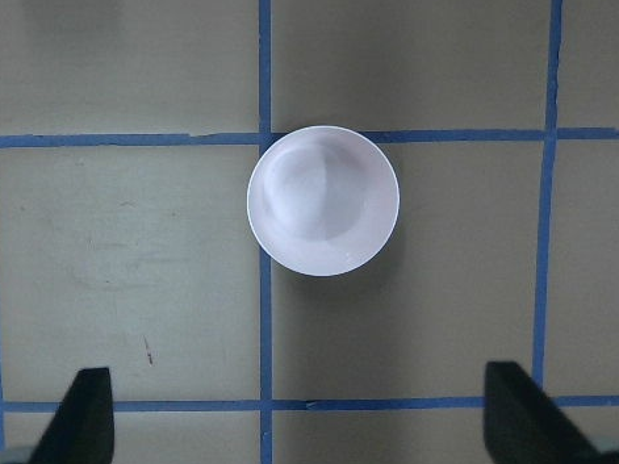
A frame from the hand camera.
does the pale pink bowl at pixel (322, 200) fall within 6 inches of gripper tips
No.
